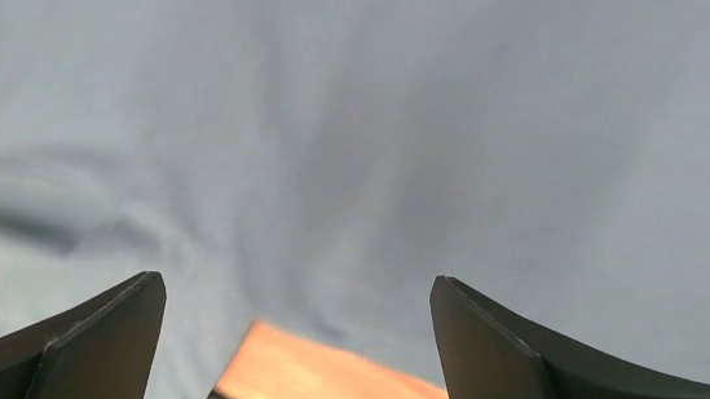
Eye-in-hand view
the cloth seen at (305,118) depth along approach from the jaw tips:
117 mm
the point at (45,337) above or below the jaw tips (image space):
Below
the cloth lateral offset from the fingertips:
Right: 4 mm
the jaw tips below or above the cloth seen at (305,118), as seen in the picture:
Below
